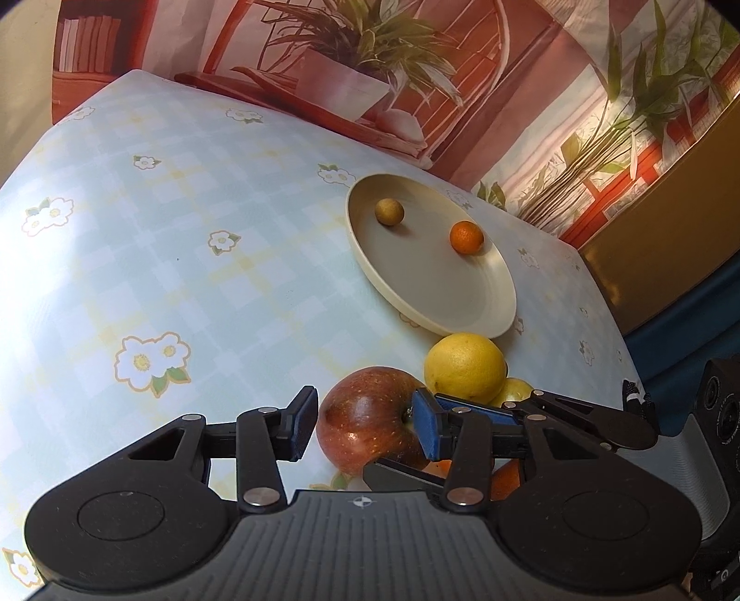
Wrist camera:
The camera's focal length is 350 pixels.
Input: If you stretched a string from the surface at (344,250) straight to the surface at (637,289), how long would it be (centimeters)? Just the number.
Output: 89
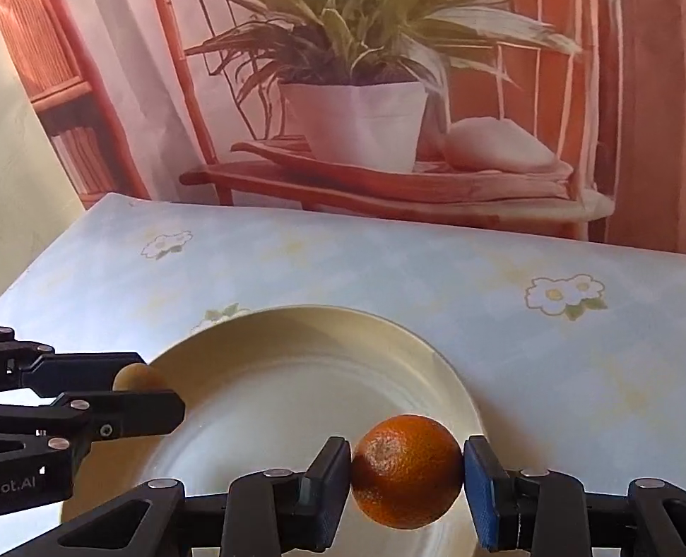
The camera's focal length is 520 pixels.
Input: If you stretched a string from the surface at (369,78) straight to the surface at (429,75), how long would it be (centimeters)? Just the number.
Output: 5
